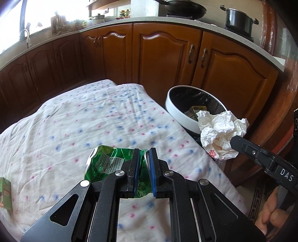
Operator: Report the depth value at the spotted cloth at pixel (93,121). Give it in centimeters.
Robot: 26.4 centimeters
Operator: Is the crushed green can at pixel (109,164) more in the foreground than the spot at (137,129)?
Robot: Yes
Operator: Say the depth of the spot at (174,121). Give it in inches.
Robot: 10.4 inches
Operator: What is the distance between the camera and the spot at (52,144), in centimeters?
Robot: 20.4 centimeters
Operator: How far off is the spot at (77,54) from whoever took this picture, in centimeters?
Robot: 109.3 centimeters
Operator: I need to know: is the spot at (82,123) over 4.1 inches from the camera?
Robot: Yes
